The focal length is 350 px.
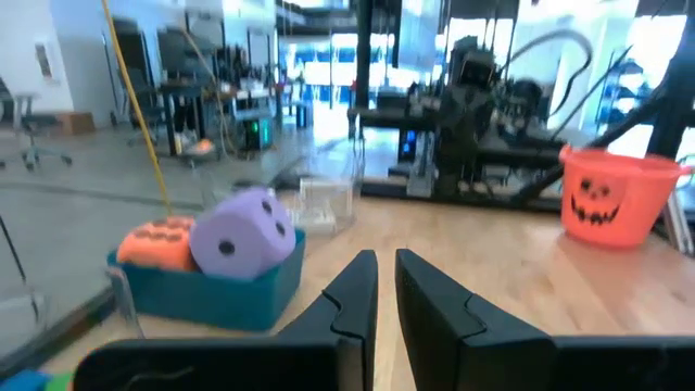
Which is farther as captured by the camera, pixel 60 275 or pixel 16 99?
pixel 16 99

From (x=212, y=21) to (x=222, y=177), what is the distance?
2.748 m

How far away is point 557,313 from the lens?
0.394 meters

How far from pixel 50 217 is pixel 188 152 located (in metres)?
1.824

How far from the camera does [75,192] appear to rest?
3.360 m

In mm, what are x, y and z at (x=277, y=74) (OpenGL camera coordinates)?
(-1154, 1979, -5562)

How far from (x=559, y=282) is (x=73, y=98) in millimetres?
6901

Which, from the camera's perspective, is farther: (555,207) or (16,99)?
(16,99)

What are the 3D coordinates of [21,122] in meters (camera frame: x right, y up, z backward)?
(-4.176, 0.979, -4.422)

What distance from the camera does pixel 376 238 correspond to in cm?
57.3

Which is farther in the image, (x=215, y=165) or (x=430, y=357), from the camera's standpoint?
(x=215, y=165)

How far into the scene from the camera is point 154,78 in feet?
16.542

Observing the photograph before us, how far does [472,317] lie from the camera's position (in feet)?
0.208

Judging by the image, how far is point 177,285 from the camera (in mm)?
346

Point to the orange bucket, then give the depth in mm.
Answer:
[608, 196], 514 mm

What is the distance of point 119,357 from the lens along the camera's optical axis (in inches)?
1.39

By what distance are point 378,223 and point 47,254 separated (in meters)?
2.597

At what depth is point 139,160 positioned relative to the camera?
455.2 centimetres
